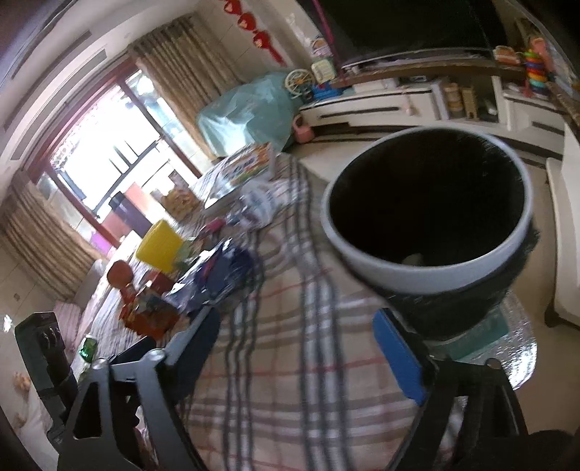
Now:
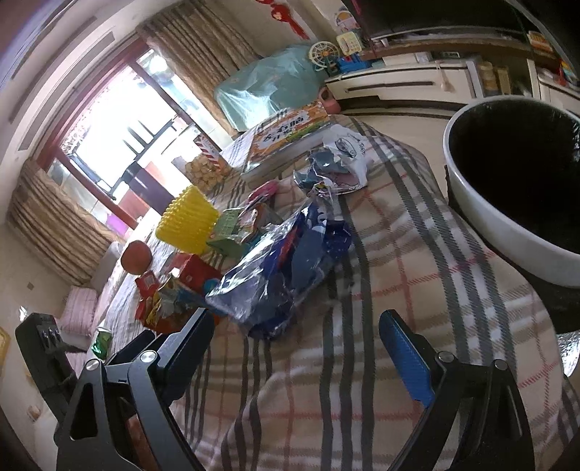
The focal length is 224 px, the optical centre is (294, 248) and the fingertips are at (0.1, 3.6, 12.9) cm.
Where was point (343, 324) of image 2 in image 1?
[242, 316]
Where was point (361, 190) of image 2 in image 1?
[266, 227]
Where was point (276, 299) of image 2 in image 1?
[202, 298]
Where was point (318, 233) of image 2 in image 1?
[226, 258]
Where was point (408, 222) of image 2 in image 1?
[285, 249]
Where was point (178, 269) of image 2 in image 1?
[151, 281]
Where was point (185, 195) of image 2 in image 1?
[158, 226]
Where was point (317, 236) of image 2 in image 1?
[225, 260]
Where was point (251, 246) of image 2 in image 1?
[192, 265]
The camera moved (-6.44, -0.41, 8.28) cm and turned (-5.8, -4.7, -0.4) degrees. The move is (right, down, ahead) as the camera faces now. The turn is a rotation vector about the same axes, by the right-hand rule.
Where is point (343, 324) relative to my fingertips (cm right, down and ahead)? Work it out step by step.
Match in image 1: (242, 316)
Lens distortion: too large to triangulate
Depth ≈ 13.2 cm
Right of the camera ≈ 3.0 cm
Down from the camera ≈ 4.7 cm
Offset = (right, down, depth) − fingertips = (3.0, 4.7, 13.2) − (0.1, 3.6, 12.9) = (2.9, 1.1, 0.3) cm
Between the fingers? maybe
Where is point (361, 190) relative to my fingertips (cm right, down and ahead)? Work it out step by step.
Match in image 1: (266, 227)
Lens distortion: small
Corrected for the turn = (266, 227) rotated by (5.8, 4.7, 0.4) degrees = (284, 204)
Parallax in x = 284 − 361 = -77 px
Pixels from centre = 284 − 294 = -10 px
Depth = (focal length × move right − pixels from centre × move ahead) ÷ parallax = (224 × (-6.44) − (-10) × 8.28) ÷ (-77) = (-1442.56 − (-82.8)) ÷ (-77) = -1359.76 ÷ (-77) = 17.7 cm
Right of the camera ≈ 5.6 cm
Down from the camera ≈ -4.9 cm
Offset = (right, down, depth) − fingertips = (5.6, -4.9, 17.7) − (0.1, 3.6, 12.9) = (5.5, -8.5, 4.8) cm
Between the fingers? no
